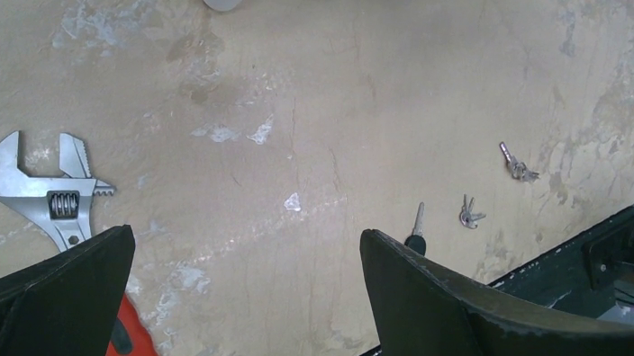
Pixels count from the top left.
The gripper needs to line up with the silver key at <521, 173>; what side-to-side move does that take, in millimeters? 317 mm to the right
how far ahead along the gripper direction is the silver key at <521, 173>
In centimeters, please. about 23 cm
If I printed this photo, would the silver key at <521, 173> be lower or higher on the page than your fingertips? higher
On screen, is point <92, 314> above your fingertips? no
